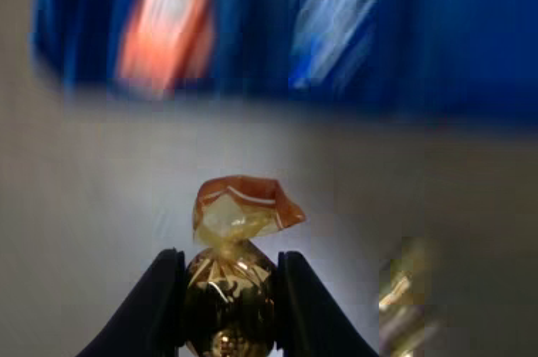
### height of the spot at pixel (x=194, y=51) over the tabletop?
0.040 metres

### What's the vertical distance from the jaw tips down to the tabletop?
0.192 metres

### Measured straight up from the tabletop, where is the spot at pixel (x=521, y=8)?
0.000 metres

